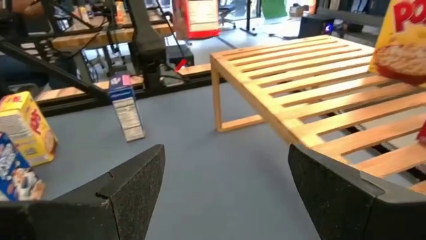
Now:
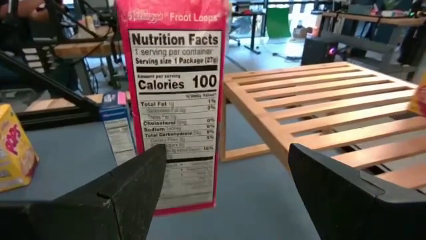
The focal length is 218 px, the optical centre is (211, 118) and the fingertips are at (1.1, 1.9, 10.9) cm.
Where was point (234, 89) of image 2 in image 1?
[225, 65]
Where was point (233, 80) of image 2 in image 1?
[223, 57]
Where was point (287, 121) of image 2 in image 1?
[278, 94]
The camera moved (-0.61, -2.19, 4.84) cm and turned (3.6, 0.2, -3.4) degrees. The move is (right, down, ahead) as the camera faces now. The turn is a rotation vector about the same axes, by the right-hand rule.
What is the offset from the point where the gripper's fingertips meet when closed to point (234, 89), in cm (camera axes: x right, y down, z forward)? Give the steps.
Same point in image 1: (225, 65)
Lens distortion: small
Without the rotation = (225, 65) rotated by (-3.6, -0.2, 3.4) degrees = (227, 80)
Disparity in y = 80 - 89 = -9 px, too small to triangulate
Estimated depth ~ 29.3 cm
Right of the camera = (x - centre x) * depth / focal length = (234 - 211) * 29.3 / 218 = 3.1 cm
Down from the camera = (y - centre y) * depth / focal length = (89 - 118) * 29.3 / 218 = -3.9 cm
From the fingertips = (right, down, depth) - fingertips = (3.1, -3.9, 29.3) - (1.1, 1.9, 10.9) = (2.0, -5.8, 18.4) cm
Would closing now pinch that exact spot? no
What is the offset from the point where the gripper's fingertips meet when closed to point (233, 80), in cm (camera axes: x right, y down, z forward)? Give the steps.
Same point in image 1: (223, 57)
Lens distortion: small
Without the rotation = (223, 57) rotated by (-3.6, -0.2, 3.4) degrees = (225, 72)
Disparity in x = 225 - 233 = -8 px, too small to triangulate
Estimated depth ~ 32.2 cm
Right of the camera = (x - centre x) * depth / focal length = (233 - 211) * 32.2 / 218 = 3.2 cm
Down from the camera = (y - centre y) * depth / focal length = (80 - 118) * 32.2 / 218 = -5.6 cm
From the fingertips = (right, down, depth) - fingertips = (3.2, -5.6, 32.2) - (1.1, 1.9, 10.9) = (2.1, -7.5, 21.3) cm
Would closing now pinch that exact spot? no
